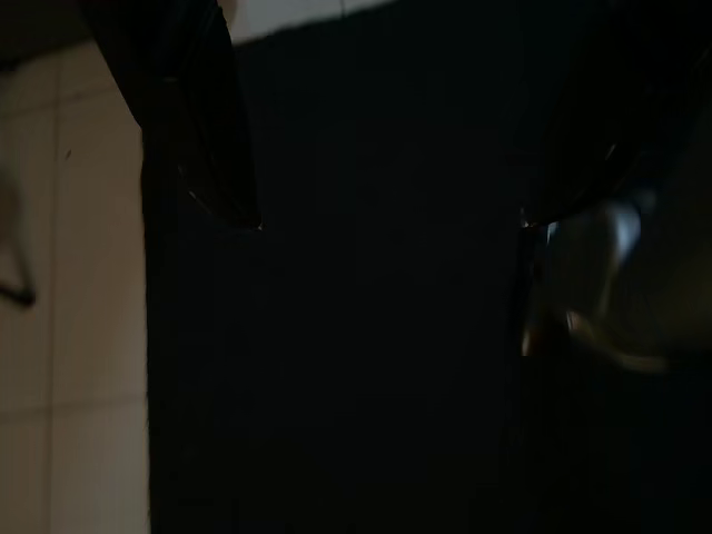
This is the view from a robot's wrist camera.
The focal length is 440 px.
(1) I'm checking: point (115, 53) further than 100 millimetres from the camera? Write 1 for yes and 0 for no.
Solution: 0
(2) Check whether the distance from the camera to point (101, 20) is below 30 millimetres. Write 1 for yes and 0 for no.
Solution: 0
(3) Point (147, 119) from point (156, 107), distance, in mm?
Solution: 4 millimetres.
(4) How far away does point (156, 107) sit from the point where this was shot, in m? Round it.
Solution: 0.07 metres.
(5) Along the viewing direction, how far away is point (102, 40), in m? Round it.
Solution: 0.06 metres.
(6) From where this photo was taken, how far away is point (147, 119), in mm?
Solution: 73 millimetres.
